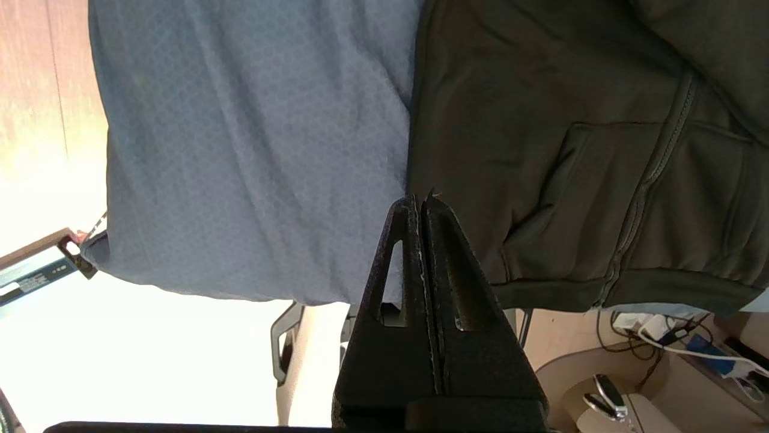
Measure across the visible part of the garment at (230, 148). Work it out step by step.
Actual span ~ 23.2 cm
Edge pixels: (107, 145), (407, 153)
Span in the image = sqrt((407 - 107)**2 + (153 - 145)**2) = 300 px
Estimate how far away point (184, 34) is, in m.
0.254
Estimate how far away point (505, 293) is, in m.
0.386
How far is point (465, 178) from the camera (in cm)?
31.7
